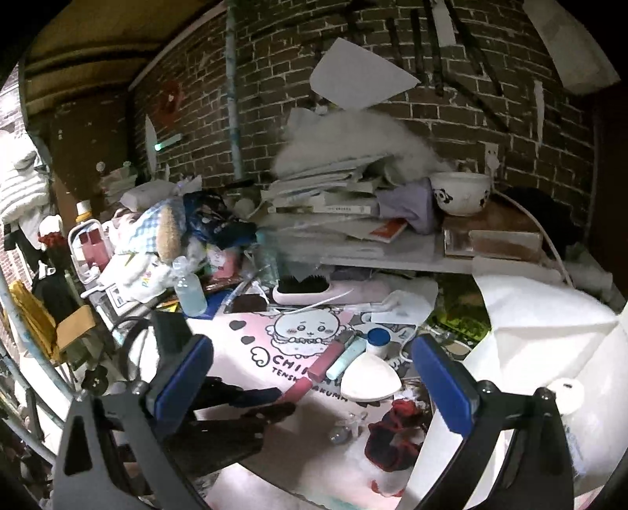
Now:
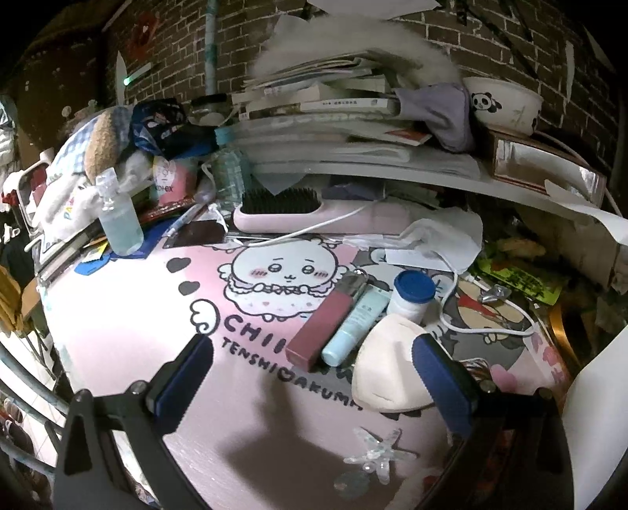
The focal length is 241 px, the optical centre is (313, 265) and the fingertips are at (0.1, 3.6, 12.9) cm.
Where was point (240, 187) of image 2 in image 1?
[275, 270]
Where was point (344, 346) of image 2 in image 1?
[338, 370]
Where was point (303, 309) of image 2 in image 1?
[317, 351]
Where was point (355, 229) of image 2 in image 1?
[352, 300]
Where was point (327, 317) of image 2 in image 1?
[329, 355]
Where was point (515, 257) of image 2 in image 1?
[472, 307]
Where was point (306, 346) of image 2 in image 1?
[317, 370]
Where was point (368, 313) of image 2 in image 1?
[353, 352]
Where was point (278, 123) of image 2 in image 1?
[298, 226]
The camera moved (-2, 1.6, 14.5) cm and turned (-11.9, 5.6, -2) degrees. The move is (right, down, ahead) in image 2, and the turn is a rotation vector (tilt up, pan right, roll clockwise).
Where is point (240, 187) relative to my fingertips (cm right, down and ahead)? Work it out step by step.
Same point in image 1: (275, 270)
Lens distortion: too large to triangulate
Estimated depth ≈ 28.2 cm
Right of the camera ≈ -9.2 cm
Down from the camera ≈ -9.9 cm
From the fingertips = (right, down, depth) - fingertips = (-9.2, -9.9, 28.2) - (0.1, 3.6, 12.9) = (-9.3, -13.5, 15.3) cm
Between the fingers? no
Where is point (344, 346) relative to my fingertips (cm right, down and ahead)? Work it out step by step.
Same point in image 1: (338, 370)
Lens distortion: small
Without the rotation = (338, 370) rotated by (11.9, -5.6, 2) degrees = (311, 315)
Disparity in x = 311 - 344 = -33 px
Pixels from centre = 311 - 313 = -2 px
Depth = (focal length · move right - pixels from centre · move ahead) / disparity = (241 · (-2) - (-2) · 14.5) / (-33) = (-482 - (-29)) / (-33) = -453 / (-33) = 13.7 cm
Right of the camera ≈ 1.8 cm
Down from the camera ≈ 4.8 cm
From the fingertips = (right, down, depth) - fingertips = (1.8, 4.8, 13.7) - (0.1, 3.6, 12.9) = (1.7, 1.2, 0.8) cm
Between the fingers? maybe
